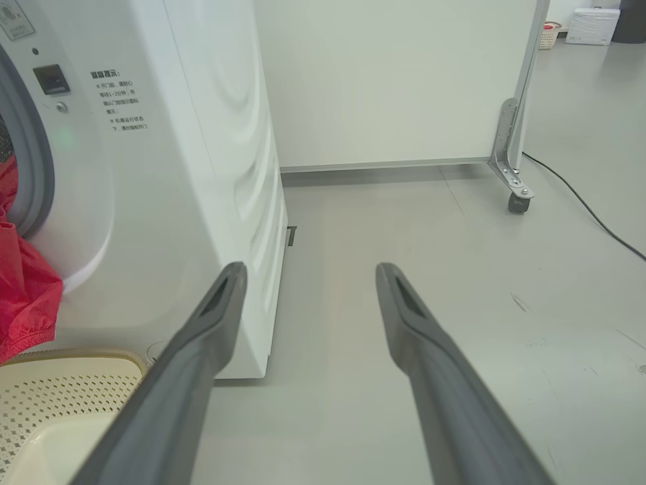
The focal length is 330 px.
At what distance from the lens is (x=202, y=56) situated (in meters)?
0.33

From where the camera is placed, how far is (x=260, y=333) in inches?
19.23

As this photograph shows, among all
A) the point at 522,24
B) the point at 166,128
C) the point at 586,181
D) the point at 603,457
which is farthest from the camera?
the point at 586,181

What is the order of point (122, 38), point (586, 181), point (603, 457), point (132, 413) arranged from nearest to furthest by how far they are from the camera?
point (132, 413) → point (122, 38) → point (603, 457) → point (586, 181)

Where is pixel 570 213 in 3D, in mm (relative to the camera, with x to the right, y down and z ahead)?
(615, -71, 866)

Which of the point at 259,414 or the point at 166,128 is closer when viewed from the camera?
the point at 166,128

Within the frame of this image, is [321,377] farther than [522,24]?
No

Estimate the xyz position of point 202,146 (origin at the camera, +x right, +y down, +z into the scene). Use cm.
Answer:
(-11.6, -9.2, 31.4)

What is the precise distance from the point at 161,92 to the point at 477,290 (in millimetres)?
639

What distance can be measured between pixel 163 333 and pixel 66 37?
1.104ft

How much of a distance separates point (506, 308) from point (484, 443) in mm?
664

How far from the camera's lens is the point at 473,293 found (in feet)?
2.19

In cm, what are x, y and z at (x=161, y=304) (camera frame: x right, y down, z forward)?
(-19.9, 7.5, 38.8)

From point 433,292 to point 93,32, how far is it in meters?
0.64

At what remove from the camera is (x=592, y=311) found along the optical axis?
0.62 metres

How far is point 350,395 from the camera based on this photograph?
0.51m

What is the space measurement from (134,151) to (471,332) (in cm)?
58.1

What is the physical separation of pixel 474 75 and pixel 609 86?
1380mm

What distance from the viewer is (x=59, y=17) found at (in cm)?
21.3

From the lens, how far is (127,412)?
0.193ft

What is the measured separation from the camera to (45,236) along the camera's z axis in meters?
0.34

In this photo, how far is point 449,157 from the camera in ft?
3.10

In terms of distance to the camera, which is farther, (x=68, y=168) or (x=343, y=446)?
(x=343, y=446)
